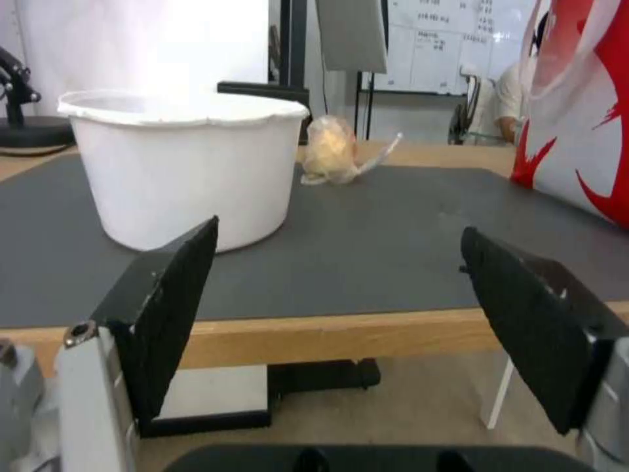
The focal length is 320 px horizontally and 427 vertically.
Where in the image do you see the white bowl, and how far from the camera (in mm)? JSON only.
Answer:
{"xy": [183, 167], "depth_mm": 248}

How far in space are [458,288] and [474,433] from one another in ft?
3.657

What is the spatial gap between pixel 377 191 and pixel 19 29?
79.7cm

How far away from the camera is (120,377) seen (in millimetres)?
78

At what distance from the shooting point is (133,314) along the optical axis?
0.079 meters

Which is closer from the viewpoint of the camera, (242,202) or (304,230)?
(242,202)

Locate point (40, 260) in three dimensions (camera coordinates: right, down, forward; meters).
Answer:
(-0.228, 0.015, 0.264)

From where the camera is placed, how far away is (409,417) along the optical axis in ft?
3.915

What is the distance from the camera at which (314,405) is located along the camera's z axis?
1.202 m

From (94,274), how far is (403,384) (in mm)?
1269

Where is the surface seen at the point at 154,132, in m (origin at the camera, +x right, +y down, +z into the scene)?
(-0.116, -0.057, 0.233)

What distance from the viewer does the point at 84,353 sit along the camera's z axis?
0.071m

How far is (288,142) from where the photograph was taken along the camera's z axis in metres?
0.303

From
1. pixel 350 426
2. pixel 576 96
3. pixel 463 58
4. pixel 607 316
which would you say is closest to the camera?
pixel 607 316

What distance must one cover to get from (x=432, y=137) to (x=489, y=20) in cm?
90.0

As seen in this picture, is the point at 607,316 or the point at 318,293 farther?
the point at 318,293

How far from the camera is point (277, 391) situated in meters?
1.202

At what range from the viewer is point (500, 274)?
0.105m
